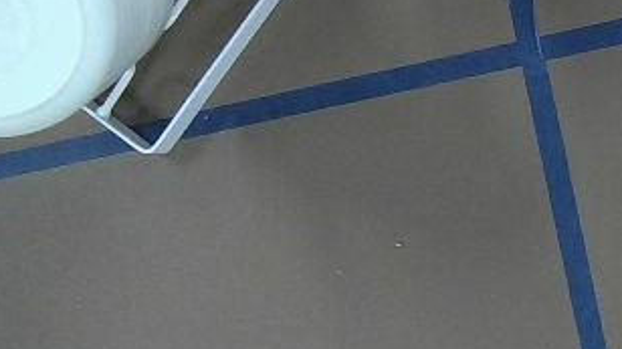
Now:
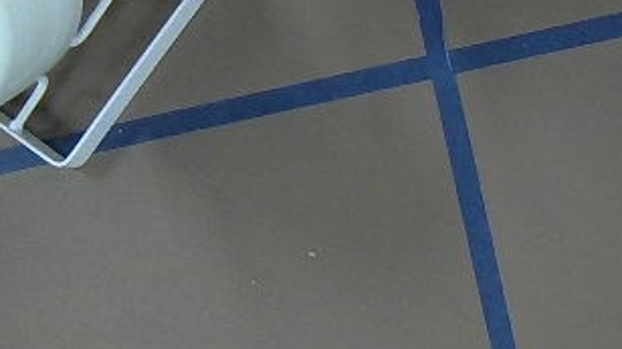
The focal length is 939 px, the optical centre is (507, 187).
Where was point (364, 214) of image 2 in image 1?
[451, 205]
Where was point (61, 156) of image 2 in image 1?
[148, 142]
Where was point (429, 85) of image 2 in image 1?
[519, 72]
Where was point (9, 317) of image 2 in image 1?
[95, 304]
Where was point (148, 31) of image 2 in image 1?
[234, 16]
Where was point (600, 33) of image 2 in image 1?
out of view
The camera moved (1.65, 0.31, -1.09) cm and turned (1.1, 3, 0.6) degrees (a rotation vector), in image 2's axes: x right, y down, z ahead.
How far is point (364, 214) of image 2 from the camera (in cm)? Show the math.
In image 1: (451, 205)
Lens distortion: small
With the camera's turn undone = (451, 205) rotated by (-1.1, -3, -0.6) degrees = (402, 224)
Disparity in x = 402 − 364 = 38 px
Pixels from centre = 402 − 507 = -105 px
Depth = (focal length × move right − pixels from centre × move ahead) ÷ disparity = (939 × 1.65 − (-105) × (-1.09)) ÷ 38 = (1549.35 − 114.45) ÷ 38 = 1434.9 ÷ 38 = 37.8 cm
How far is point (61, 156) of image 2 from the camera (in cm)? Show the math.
In image 1: (148, 142)
Lens distortion: small
With the camera's turn undone = (148, 142) rotated by (-1.1, -3, -0.6) degrees = (90, 163)
Disparity in x = 90 − 61 = 29 px
Pixels from centre = 90 − 507 = -417 px
Depth = (focal length × move right − pixels from centre × move ahead) ÷ disparity = (939 × 1.65 − (-417) × (-1.09)) ÷ 29 = (1549.35 − 454.53) ÷ 29 = 1094.82 ÷ 29 = 37.8 cm
